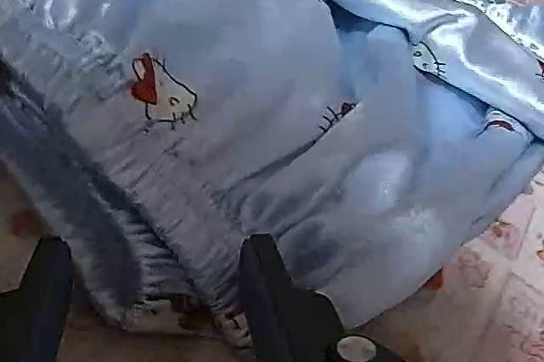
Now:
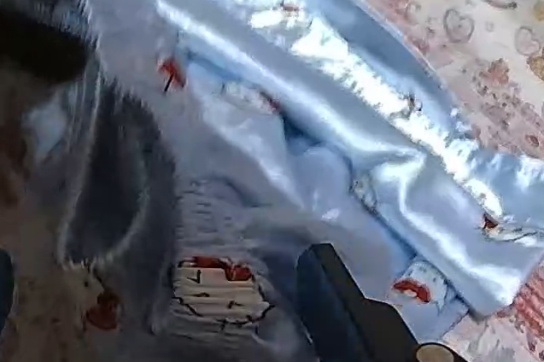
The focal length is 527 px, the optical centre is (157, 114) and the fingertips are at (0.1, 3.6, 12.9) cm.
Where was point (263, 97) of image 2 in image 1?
out of view
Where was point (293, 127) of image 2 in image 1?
[345, 13]
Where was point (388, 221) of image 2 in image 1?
[453, 81]
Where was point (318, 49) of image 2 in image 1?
out of view
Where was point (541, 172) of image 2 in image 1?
out of view
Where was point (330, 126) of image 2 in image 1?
[381, 3]
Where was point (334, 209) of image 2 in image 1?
[403, 79]
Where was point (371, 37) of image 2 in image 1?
out of view
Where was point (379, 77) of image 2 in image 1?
out of view
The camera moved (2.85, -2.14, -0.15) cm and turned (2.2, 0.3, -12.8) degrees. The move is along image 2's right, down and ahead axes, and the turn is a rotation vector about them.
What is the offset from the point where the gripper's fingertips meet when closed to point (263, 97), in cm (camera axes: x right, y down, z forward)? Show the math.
Match in image 1: out of view, so can't triangulate
Depth by eye ≈ 22.2 cm
Right of the camera = (x - centre x) · depth / focal length = (263 - 157) · 22.2 / 527 = 4.5 cm
Down from the camera = (y - centre y) · depth / focal length = (97 - 114) · 22.2 / 527 = -0.7 cm
Offset = (right, down, depth) - fingertips = (4.5, -0.7, 22.2) - (0.1, 3.6, 12.9) = (4.4, -4.3, 9.3) cm
Is that point where the fingertips would close? no
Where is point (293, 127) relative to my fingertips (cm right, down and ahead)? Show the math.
Match in image 1: (345, 13)
Lens distortion: too large to triangulate
Depth by eye ≈ 21.7 cm
Right of the camera = (x - centre x) · depth / focal length = (293 - 157) · 21.7 / 527 = 5.6 cm
Down from the camera = (y - centre y) · depth / focal length = (127 - 114) · 21.7 / 527 = 0.5 cm
Offset = (right, down, depth) - fingertips = (5.6, 0.5, 21.7) - (0.1, 3.6, 12.9) = (5.5, -3.1, 8.8) cm
Is that point where the fingertips would close? no
